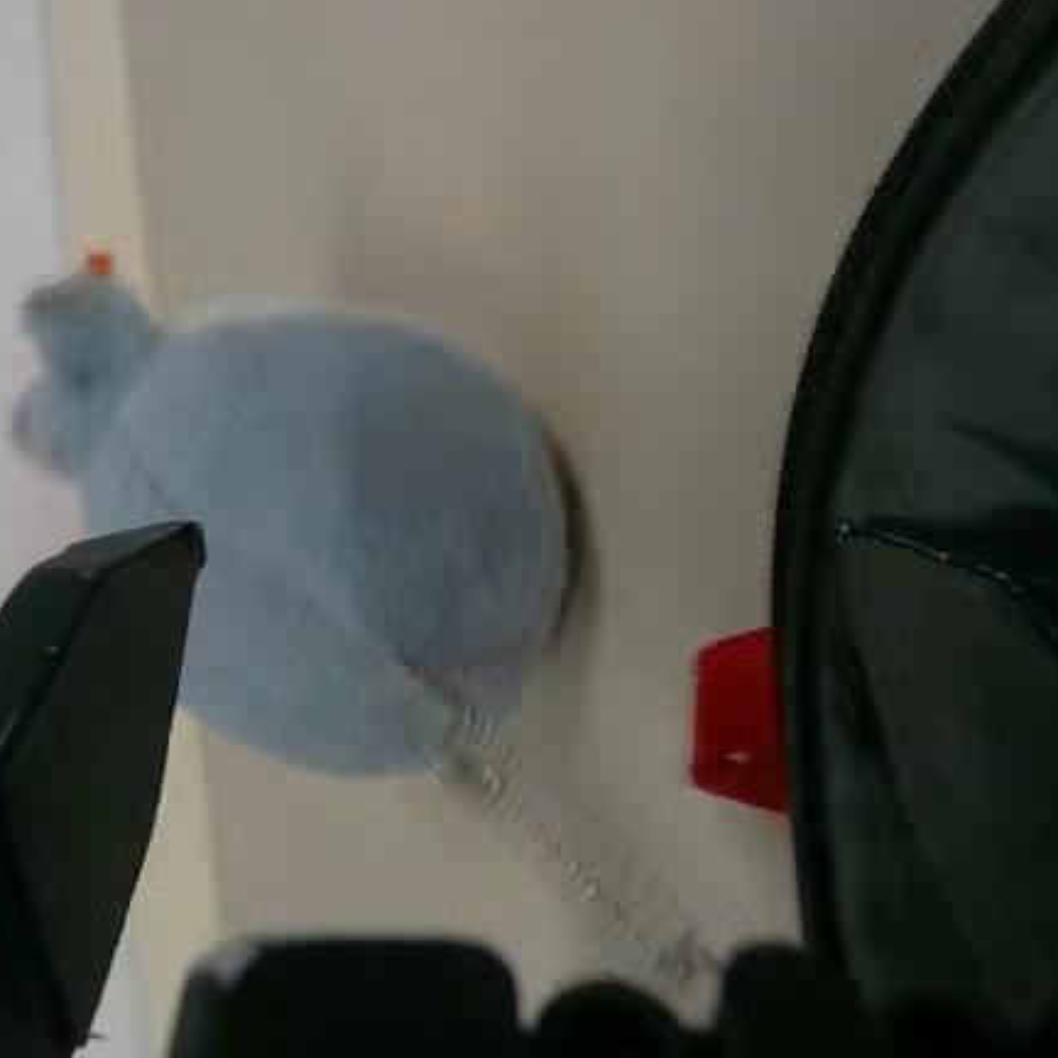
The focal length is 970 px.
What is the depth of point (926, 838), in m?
0.087
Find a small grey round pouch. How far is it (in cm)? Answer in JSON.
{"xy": [319, 532], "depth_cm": 13.2}
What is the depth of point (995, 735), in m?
0.078
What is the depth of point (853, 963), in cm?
9.9
